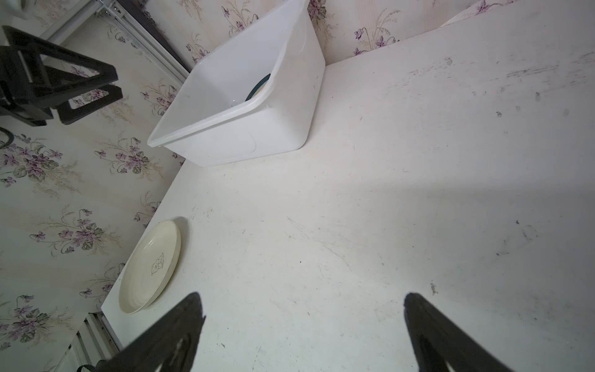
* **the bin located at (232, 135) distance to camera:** 41.6 cm
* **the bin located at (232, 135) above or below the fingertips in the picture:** Above
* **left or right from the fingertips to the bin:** Left
